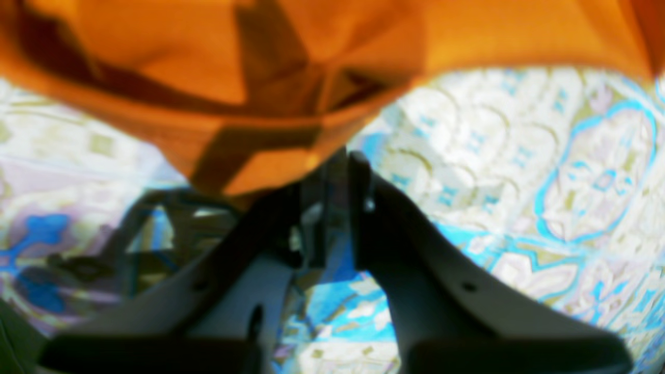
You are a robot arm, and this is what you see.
The depth of the spot at (648, 283) is 22.6 centimetres.
The depth of the spot at (14, 129) is 8.9 centimetres.
The depth of the spot at (188, 209) is 11.1 centimetres.
The depth of the spot at (621, 146) is 15.4 centimetres.
